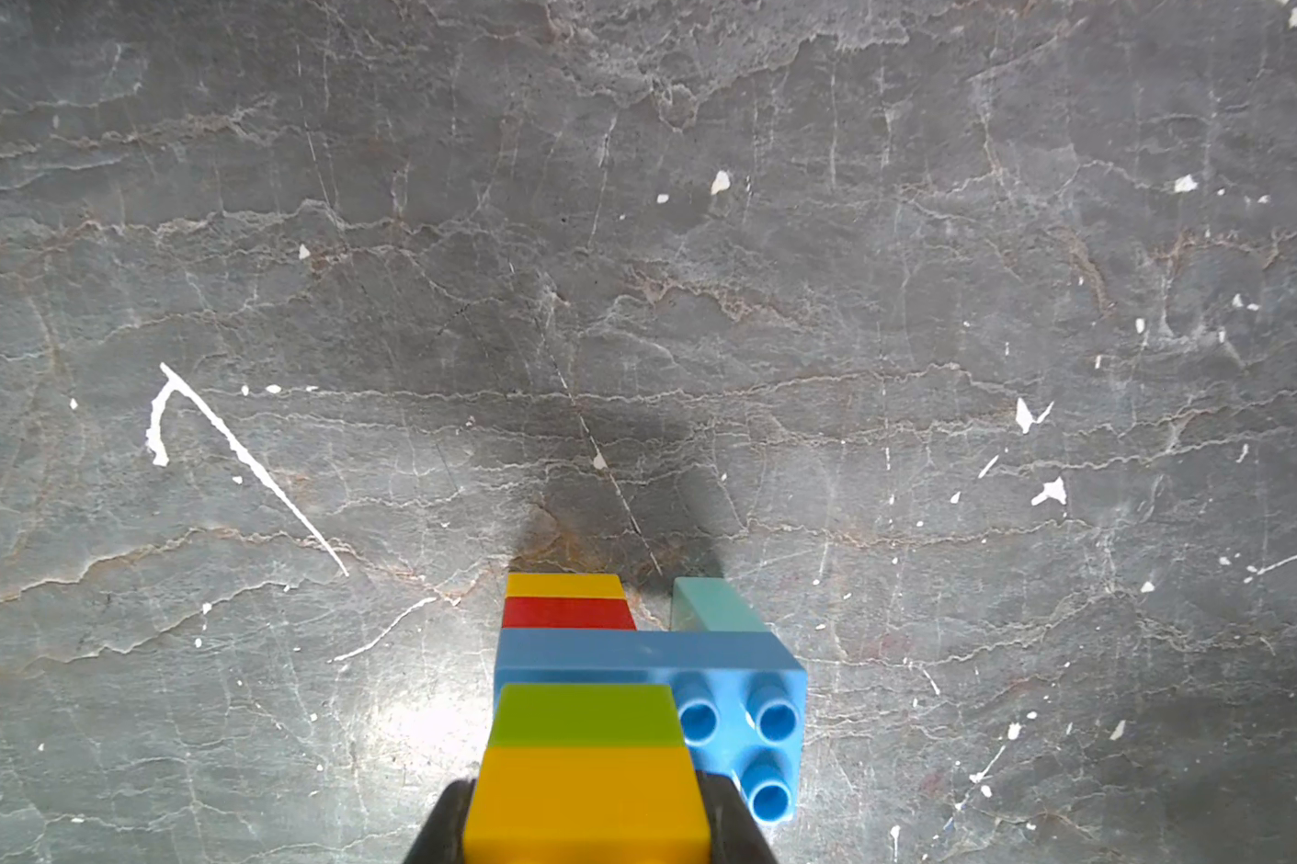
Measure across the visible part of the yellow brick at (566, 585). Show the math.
True size: about 3.0 cm
Opposite edges: (507, 584), (621, 586)
Size in pixels = sqrt((621 - 507)^2 + (586 - 584)^2) = 114 px
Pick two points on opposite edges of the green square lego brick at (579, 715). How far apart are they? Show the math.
True size: about 2.9 cm
Opposite edges: (494, 715), (676, 715)
Size in pixels = 676 - 494 = 182 px
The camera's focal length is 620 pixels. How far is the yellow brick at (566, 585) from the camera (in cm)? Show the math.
Distance from the camera = focal length * true size / size in pixels = 620 * 3.0 / 114 = 16.3 cm
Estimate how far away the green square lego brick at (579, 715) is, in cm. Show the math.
Distance from the camera = focal length * true size / size in pixels = 620 * 2.9 / 182 = 9.9 cm
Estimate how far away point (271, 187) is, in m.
0.157
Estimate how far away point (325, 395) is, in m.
0.165
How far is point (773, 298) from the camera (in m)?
0.172
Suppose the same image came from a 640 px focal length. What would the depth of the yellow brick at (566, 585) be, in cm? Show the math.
Distance from the camera = focal length * true size / size in pixels = 640 * 3.0 / 114 = 16.8 cm
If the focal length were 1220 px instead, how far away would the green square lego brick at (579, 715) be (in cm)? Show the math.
Distance from the camera = focal length * true size / size in pixels = 1220 * 2.9 / 182 = 19.4 cm
